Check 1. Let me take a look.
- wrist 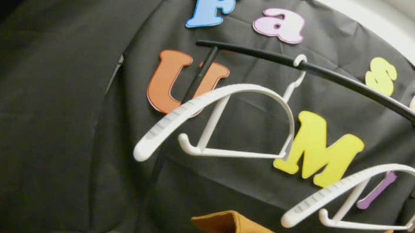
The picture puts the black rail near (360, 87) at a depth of 7.1 in.
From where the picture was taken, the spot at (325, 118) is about 24.8 in away.
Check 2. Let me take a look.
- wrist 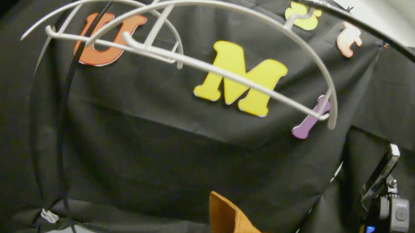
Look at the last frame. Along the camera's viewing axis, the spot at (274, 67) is 29.6 in out.
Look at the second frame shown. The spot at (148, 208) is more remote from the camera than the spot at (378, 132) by 9.7 in.
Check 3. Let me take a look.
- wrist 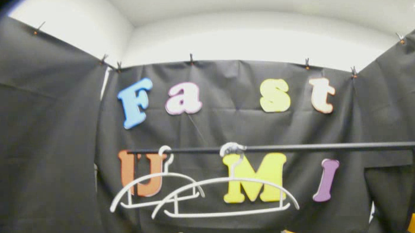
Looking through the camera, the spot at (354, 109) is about 34.7 in away.
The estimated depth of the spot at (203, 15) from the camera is 75.8 in.
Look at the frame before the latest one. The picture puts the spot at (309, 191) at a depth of 33.8 in.
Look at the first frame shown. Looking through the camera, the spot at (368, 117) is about 23.0 in away.
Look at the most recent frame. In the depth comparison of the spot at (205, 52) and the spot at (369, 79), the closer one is the spot at (369, 79).
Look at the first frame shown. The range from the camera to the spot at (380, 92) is 6.5 in.
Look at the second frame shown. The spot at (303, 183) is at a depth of 34.3 in.
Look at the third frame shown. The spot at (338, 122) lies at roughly 34.3 in from the camera.
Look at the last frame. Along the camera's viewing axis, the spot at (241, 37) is 64.6 in out.
